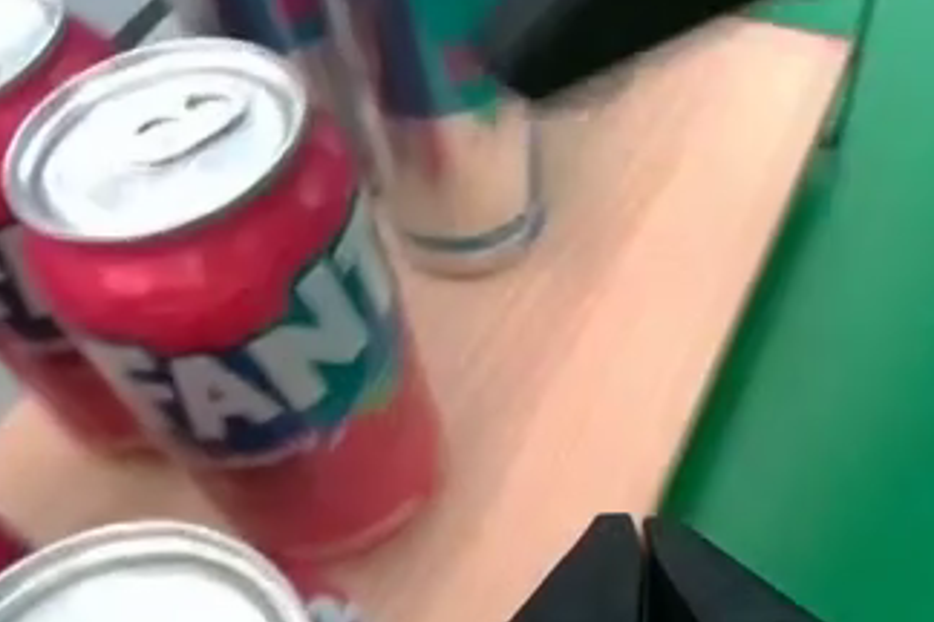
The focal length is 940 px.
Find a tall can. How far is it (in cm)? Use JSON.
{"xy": [211, 272], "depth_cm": 16.2}
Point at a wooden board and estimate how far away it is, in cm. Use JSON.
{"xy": [572, 344], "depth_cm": 28.6}
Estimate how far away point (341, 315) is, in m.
0.182
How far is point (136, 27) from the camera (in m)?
1.818
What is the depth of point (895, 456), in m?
0.314
